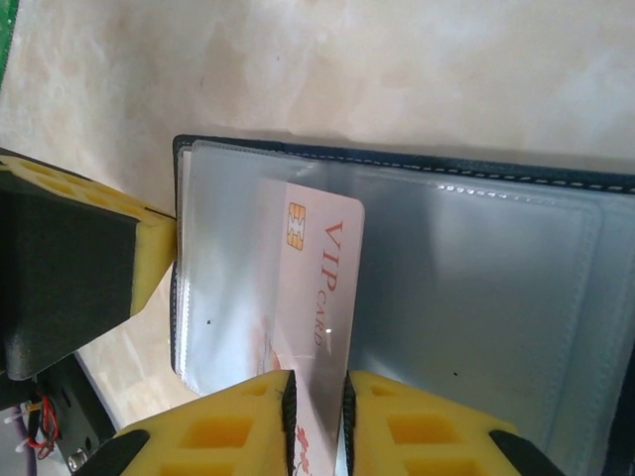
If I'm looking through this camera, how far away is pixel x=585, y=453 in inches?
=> 3.4 inches.
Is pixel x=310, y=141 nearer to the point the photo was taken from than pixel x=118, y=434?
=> No.
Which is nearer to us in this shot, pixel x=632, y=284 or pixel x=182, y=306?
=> Pixel x=632, y=284.
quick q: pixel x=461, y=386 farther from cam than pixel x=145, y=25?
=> No.
